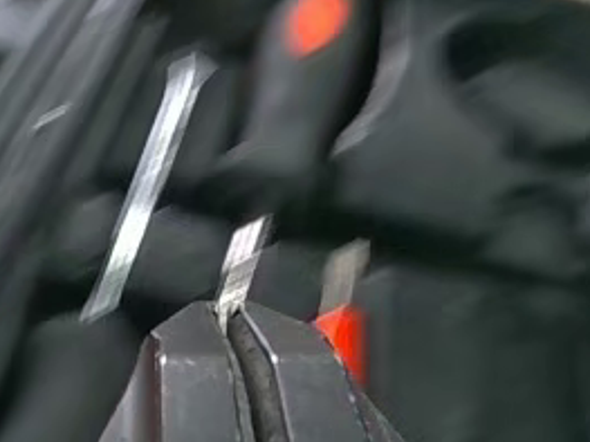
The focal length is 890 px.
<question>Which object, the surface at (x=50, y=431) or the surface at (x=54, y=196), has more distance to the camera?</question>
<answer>The surface at (x=54, y=196)</answer>
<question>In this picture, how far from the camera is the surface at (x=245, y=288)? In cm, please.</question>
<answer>16.0 cm</answer>
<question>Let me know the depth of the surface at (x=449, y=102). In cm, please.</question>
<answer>21.0 cm</answer>
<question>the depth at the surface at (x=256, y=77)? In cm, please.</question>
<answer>20.4 cm</answer>
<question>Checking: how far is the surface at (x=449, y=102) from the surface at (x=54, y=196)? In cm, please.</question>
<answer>9.4 cm</answer>
